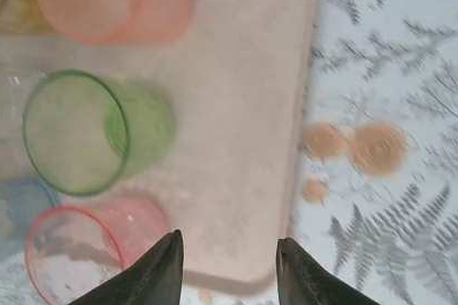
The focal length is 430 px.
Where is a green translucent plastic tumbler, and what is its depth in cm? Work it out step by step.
Position in the image: (96, 130)
Opposite edges: (23, 116), (161, 158)
Size in the image = √((161 - 23)² + (158 - 116)²) = 144 px
True size ≈ 10.1 cm
Depth = focal length · true size / size in the image = 430 · 10.1 / 144 = 30.2 cm
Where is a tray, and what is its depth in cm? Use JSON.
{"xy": [230, 78], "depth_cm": 34.0}
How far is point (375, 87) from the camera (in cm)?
31.3
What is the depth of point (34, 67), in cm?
39.0
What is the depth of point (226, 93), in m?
0.34
